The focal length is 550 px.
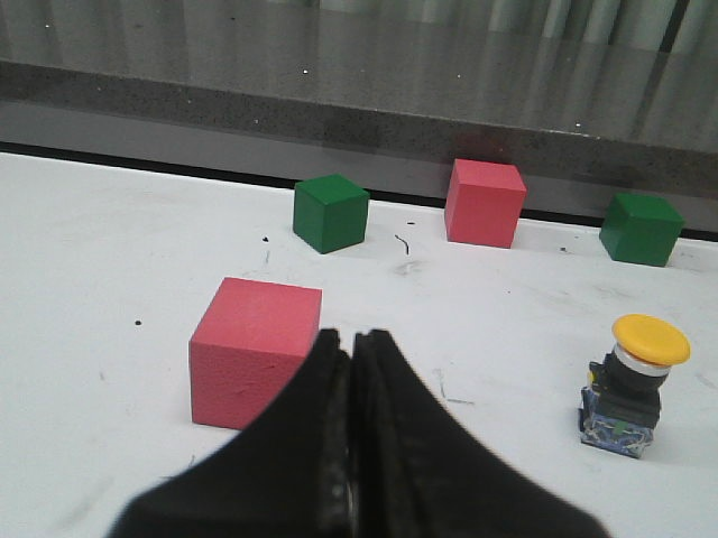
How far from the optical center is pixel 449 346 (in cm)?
38.5

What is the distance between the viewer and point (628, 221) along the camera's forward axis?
49.5cm

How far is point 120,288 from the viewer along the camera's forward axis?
403 mm

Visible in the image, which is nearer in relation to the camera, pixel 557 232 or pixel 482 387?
pixel 482 387

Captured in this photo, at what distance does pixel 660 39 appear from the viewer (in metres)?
1.08

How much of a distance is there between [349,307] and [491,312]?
111 millimetres

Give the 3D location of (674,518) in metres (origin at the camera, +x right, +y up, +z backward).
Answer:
(0.162, -0.141, -0.284)

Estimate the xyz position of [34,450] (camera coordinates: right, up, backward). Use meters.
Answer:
(-0.165, -0.104, -0.281)

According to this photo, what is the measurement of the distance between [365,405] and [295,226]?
39.2 cm

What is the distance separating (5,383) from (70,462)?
75mm

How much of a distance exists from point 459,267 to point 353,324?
0.13 metres

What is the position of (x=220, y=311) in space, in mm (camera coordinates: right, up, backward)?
(-75, -36, -295)

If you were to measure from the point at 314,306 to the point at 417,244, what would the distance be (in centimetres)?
21.7

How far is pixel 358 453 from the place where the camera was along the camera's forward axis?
0.11 m

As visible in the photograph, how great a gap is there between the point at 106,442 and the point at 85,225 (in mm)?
242

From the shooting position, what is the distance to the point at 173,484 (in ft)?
0.20

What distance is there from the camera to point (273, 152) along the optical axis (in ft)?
1.86

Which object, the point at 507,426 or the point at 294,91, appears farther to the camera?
the point at 294,91

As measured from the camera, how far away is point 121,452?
0.28 m

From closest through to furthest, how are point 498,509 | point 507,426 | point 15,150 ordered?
point 498,509 → point 507,426 → point 15,150

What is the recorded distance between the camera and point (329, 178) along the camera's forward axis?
1.602ft

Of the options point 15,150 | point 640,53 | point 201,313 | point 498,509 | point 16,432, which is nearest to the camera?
point 498,509

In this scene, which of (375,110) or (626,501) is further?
(375,110)
